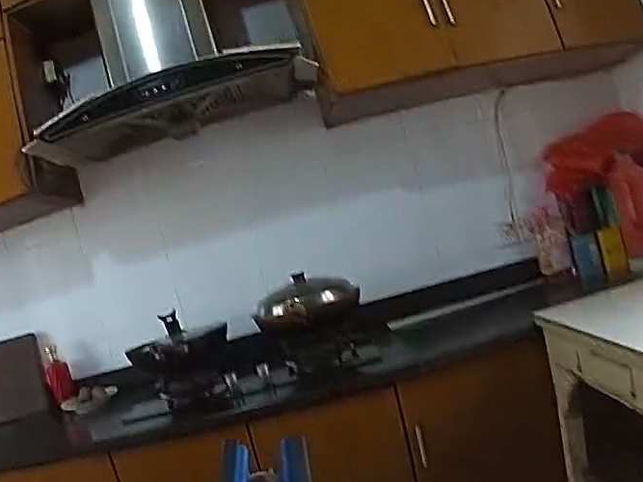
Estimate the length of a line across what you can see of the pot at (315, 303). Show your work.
True size ≈ 27.8 cm
Edge pixels: (259, 304), (359, 298)
Apparent size = √((359 − 259)² + (304 − 298)²) = 100 px
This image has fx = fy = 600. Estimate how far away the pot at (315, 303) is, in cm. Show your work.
Depth = focal length × true size ÷ apparent size = 600 × 27.8 ÷ 100 = 166.8 cm
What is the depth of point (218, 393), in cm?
160.7
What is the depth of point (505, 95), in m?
1.869
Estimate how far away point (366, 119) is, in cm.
191.2
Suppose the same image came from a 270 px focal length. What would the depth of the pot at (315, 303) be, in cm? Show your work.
Depth = focal length × true size ÷ apparent size = 270 × 27.8 ÷ 100 = 75.1 cm
